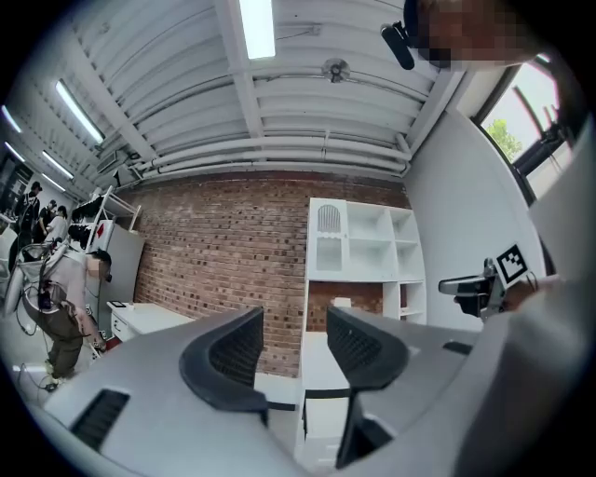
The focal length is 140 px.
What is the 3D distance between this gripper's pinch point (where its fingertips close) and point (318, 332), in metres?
1.186

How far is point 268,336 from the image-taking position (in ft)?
3.572

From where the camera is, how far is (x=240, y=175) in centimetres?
169.1

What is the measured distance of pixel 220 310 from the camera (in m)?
1.160

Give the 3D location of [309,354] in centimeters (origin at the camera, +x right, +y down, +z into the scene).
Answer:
(7.6, 76.2, 77.5)

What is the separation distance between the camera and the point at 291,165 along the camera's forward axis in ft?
5.157

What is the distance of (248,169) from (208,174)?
0.627m

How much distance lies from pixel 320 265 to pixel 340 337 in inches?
35.87

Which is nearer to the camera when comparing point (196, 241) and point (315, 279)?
point (315, 279)

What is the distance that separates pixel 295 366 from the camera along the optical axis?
99.9 centimetres

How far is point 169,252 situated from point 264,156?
1.592m

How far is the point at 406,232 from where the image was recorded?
1.196 m

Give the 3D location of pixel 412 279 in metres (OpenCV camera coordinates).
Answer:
(0.919, 0.325, 0.936)

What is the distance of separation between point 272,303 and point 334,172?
1661 millimetres

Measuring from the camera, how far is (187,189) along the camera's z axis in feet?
5.440

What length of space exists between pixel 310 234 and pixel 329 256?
0.214m

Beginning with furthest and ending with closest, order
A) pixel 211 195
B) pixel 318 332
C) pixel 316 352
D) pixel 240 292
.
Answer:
pixel 211 195
pixel 240 292
pixel 318 332
pixel 316 352

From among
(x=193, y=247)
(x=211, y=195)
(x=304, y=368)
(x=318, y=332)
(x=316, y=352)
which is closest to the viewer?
(x=304, y=368)

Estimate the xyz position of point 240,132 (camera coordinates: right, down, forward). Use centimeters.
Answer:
(-74.1, -137.5, 150.5)

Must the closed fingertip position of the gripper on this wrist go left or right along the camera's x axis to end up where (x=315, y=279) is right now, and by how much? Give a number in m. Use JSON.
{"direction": "right", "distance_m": 0.109}

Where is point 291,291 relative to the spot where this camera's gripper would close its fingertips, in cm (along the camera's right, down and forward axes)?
(-7.1, 41.8, 111.2)

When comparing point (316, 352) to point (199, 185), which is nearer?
point (316, 352)

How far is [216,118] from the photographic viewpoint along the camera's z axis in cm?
128.4

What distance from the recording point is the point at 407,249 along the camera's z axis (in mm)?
1154

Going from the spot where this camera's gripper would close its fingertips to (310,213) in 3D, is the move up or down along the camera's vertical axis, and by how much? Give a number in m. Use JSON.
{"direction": "up", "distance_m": 0.251}

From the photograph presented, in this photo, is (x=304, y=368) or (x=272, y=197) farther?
(x=272, y=197)

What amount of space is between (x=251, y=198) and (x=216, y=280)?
96.7cm
